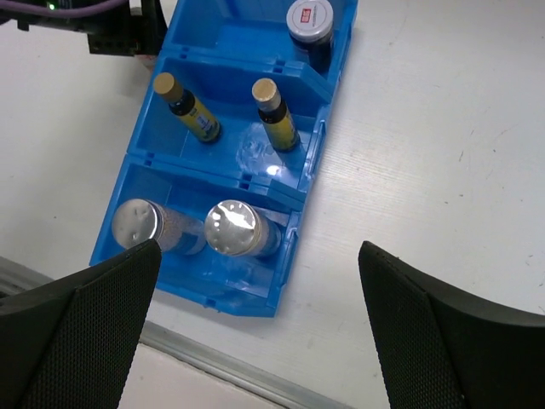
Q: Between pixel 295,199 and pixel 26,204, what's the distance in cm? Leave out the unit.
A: 50.0
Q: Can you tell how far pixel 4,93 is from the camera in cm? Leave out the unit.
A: 64.3
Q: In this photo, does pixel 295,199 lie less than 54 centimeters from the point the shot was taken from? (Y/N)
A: Y
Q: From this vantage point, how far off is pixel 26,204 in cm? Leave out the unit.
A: 59.1
